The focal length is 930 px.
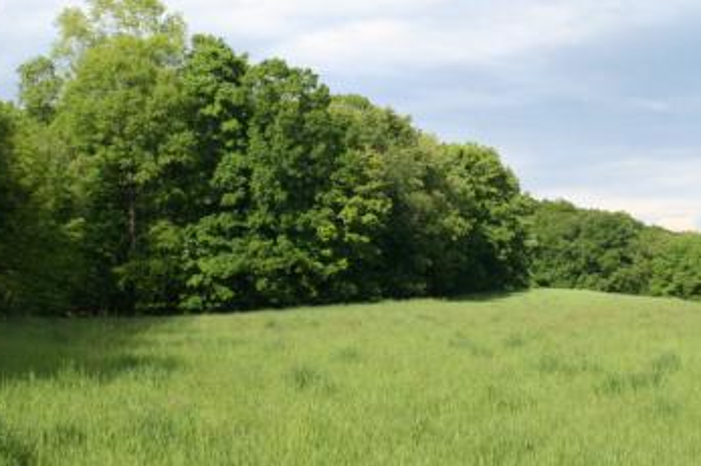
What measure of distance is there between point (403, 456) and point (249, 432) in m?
2.02

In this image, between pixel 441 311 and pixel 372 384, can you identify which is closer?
pixel 372 384

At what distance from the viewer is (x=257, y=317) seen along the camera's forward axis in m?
36.1

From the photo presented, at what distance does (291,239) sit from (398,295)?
46.0ft

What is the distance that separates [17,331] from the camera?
2402 centimetres

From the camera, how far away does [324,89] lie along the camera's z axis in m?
54.8

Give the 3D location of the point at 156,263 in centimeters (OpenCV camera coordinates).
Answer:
(-969, 146, 4679)

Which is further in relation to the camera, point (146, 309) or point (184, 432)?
point (146, 309)

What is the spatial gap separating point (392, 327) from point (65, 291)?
67.1 ft

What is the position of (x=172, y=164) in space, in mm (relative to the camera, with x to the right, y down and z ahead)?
(-9334, -3659, 48793)

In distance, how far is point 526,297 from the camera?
65.7 metres

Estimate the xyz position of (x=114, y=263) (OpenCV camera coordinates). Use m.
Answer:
(-12.19, 1.50, 48.33)

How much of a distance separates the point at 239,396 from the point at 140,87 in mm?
36025

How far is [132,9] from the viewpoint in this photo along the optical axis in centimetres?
5029

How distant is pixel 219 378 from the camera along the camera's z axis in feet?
50.1

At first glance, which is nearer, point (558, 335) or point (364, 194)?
point (558, 335)

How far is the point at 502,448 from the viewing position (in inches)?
360

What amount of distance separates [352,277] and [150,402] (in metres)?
45.3

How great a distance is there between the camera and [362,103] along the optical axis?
6959cm

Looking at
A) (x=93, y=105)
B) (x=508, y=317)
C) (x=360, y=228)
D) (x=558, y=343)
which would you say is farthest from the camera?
(x=360, y=228)

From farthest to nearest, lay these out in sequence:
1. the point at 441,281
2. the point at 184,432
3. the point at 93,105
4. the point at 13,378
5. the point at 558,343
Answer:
the point at 441,281
the point at 93,105
the point at 558,343
the point at 13,378
the point at 184,432

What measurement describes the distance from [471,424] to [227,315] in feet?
94.9

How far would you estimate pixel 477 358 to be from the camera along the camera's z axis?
18699mm
